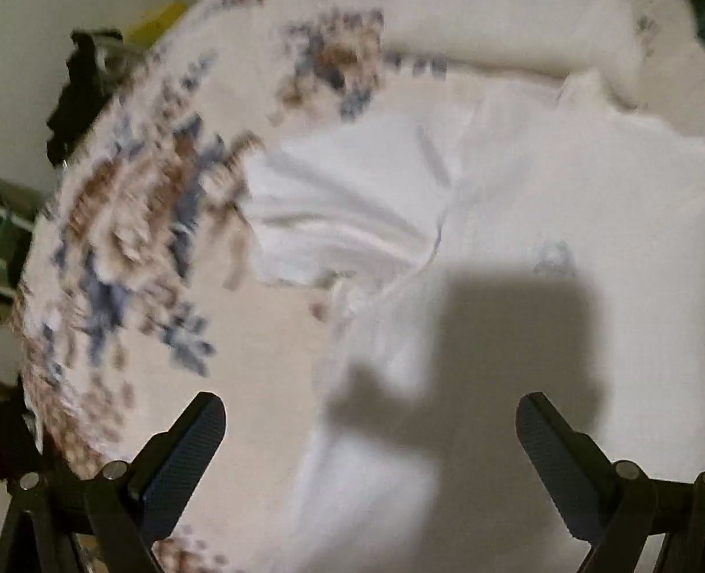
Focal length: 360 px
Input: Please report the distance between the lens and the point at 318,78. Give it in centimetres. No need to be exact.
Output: The point at 318,78 appears at a camera distance of 26cm.
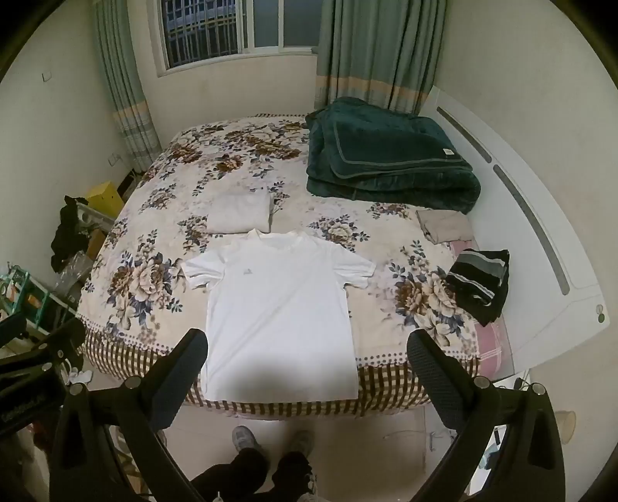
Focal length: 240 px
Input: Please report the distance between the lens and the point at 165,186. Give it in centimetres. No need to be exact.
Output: The point at 165,186 appears at a camera distance of 102cm.
